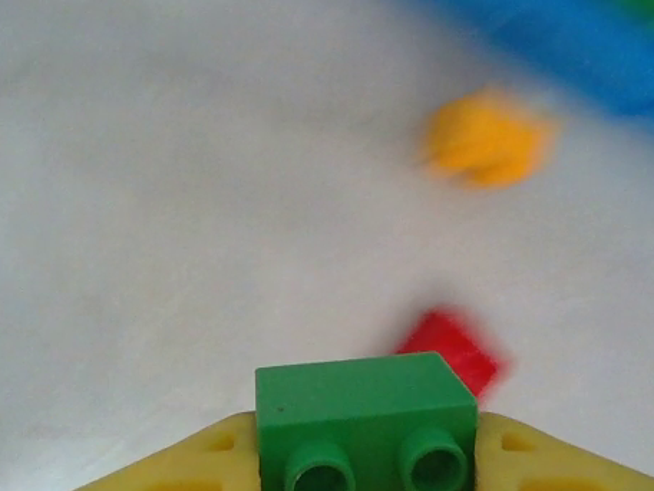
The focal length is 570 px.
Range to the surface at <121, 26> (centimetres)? The surface at <121, 26> sits about 17.9 cm away.
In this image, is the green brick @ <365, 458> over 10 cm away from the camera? No
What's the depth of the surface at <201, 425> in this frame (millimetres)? It's about 191 mm away.
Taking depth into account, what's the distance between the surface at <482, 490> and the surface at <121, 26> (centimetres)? I'd say 17.0 cm.
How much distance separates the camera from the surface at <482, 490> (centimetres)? About 6.7 cm.
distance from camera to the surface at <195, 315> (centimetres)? It's about 18.9 cm away.
